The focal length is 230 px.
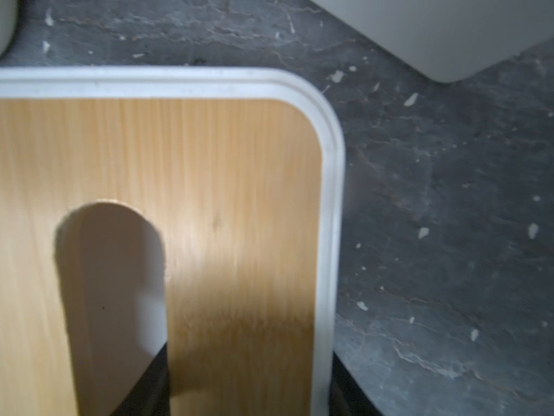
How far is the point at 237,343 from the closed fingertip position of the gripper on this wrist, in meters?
0.03

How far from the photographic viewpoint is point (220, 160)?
6.1cm

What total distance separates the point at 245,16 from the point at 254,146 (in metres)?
0.09

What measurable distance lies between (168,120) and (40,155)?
3.7 centimetres

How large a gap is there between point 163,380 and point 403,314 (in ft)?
0.40

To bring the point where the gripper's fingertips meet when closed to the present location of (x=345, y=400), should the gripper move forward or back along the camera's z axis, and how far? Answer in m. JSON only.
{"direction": "back", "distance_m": 0.025}

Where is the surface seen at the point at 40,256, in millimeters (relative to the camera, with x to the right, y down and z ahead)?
(-69, 13, 60)

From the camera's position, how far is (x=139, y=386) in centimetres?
6.0

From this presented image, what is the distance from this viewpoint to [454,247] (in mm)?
132

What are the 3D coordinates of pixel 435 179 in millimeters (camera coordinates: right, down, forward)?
(78, -13, 127)

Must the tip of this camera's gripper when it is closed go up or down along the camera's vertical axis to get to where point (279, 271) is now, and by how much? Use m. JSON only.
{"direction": "up", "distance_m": 0.035}

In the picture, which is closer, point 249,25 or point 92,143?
point 92,143

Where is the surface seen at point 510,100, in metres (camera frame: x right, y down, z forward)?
(0.108, -0.047, 0.124)

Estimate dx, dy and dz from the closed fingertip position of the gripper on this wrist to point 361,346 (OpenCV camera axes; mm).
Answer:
(57, 21, 42)

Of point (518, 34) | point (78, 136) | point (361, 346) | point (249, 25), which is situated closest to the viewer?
point (78, 136)

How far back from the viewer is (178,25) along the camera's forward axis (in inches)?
4.46

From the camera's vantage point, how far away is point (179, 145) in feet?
0.20

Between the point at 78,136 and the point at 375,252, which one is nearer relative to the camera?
the point at 78,136

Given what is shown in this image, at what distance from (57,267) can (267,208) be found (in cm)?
6.4

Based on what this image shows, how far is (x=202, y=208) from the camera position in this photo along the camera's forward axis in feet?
0.20

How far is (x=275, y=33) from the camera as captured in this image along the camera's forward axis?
4.55 inches

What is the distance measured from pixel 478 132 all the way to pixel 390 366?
0.401 feet

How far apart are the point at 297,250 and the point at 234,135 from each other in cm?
3.3

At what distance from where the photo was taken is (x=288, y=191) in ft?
0.20

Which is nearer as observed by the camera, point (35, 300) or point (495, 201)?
point (35, 300)

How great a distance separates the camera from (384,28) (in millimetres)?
103

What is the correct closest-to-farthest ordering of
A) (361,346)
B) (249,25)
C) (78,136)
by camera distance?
(78,136), (249,25), (361,346)
